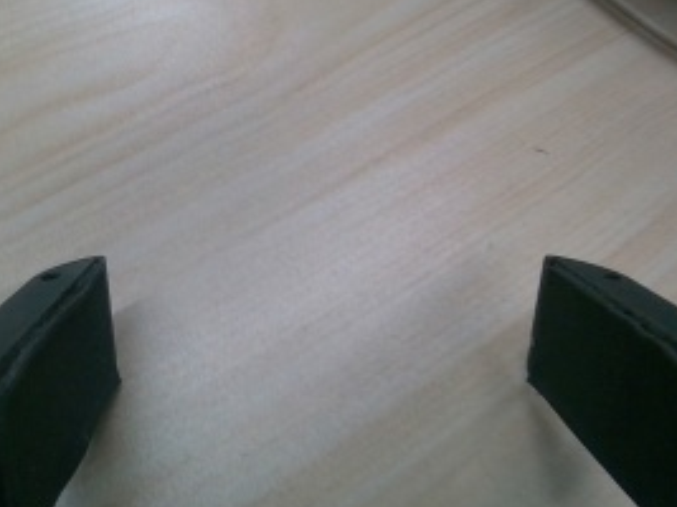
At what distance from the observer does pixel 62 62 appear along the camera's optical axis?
0.128 meters

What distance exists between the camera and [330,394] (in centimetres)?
10.3

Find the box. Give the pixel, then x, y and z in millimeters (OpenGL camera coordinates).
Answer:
[668,13], at (92, 67, -166)

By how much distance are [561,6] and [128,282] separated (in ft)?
0.470

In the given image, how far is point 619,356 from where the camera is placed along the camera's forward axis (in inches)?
2.74

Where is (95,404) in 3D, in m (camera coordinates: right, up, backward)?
(-0.038, -0.024, -0.083)

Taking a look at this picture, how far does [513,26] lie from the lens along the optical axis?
159 mm

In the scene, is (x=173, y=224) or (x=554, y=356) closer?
(x=554, y=356)

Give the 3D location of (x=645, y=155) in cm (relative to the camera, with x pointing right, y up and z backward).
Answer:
(7.5, 2.4, -14.5)

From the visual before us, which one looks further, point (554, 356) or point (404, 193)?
point (404, 193)

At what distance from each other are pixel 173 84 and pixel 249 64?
0.020 m

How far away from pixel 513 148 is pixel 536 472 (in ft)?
0.244

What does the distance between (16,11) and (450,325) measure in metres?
0.132

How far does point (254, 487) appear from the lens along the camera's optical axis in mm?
93

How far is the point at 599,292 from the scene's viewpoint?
2.96 inches

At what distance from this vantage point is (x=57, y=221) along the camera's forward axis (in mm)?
110

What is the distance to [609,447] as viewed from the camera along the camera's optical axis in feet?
0.240

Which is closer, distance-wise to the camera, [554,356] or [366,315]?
[554,356]
